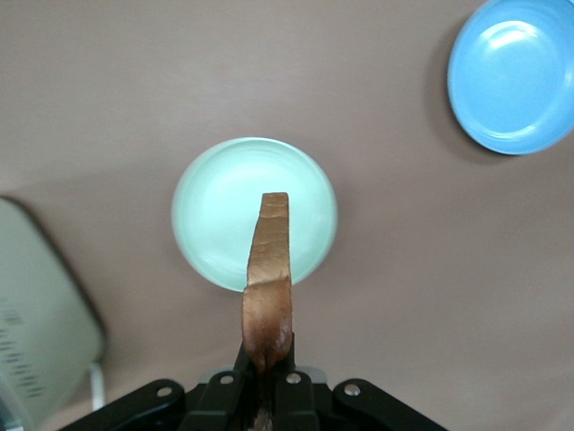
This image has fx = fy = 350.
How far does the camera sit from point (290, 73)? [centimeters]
43.9 cm

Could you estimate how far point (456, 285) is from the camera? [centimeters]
51.2 cm

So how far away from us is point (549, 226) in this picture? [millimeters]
505 mm

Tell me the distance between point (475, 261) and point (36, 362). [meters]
0.548 m

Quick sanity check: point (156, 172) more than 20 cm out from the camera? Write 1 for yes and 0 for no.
1

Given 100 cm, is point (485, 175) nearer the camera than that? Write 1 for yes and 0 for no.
1

